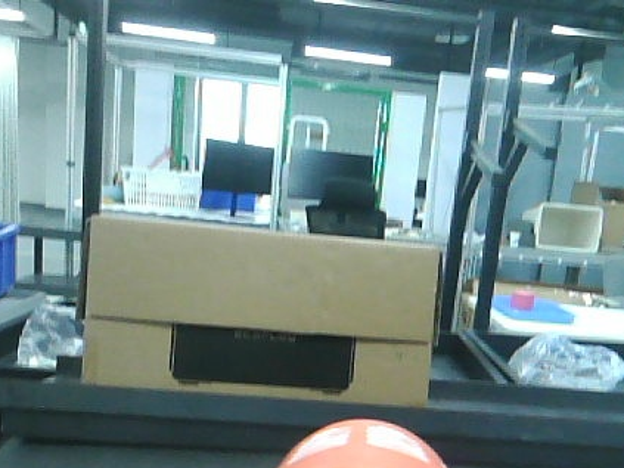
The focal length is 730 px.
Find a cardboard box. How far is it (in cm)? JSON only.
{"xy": [196, 306], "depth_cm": 93.2}
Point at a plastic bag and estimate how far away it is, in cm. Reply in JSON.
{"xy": [550, 360], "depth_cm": 142.7}
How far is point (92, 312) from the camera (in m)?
0.917
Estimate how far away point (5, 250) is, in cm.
160.2
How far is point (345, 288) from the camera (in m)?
0.951
